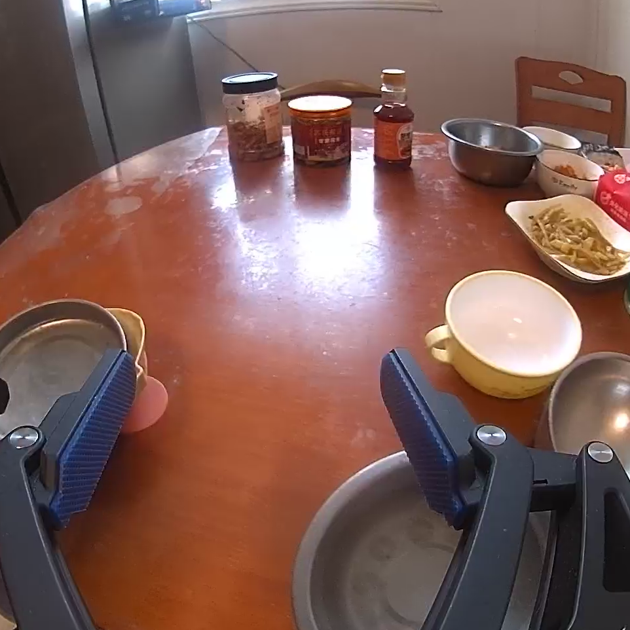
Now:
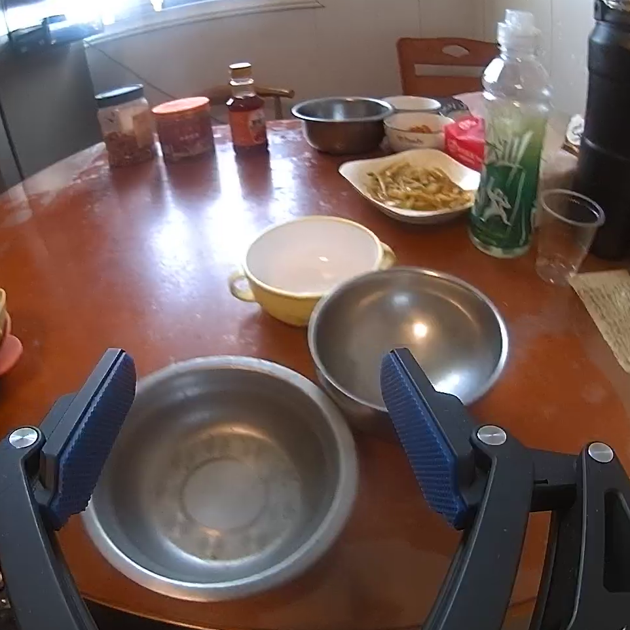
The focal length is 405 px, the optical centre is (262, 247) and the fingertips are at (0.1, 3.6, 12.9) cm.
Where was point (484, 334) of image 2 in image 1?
out of view
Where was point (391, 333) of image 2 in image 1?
[595, 422]
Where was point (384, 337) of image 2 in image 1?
[589, 425]
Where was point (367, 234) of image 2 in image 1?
[560, 300]
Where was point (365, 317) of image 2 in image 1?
[578, 405]
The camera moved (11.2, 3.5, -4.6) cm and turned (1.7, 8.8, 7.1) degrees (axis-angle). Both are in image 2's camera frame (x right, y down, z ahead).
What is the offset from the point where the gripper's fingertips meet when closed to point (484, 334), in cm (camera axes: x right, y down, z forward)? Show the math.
In image 1: out of view, so can't triangulate
Depth ≈ 21.6 cm
Right of the camera ≈ 13.6 cm
Down from the camera ≈ 5.3 cm
From the fingertips = (right, down, depth) - fingertips = (13.6, 5.3, 21.6) - (0.1, 3.6, 12.9) = (13.5, 1.7, 8.7) cm
Is that point where the fingertips would close? no
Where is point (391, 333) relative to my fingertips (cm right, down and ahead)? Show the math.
In image 1: (595, 422)
Lens distortion: too large to triangulate
Depth ≈ 25.0 cm
Right of the camera ≈ 8.4 cm
Down from the camera ≈ 5.6 cm
From the fingertips = (right, down, depth) - fingertips = (8.4, 5.6, 25.0) - (0.1, 3.6, 12.9) = (8.3, 2.0, 12.1) cm
Is that point where the fingertips would close? no
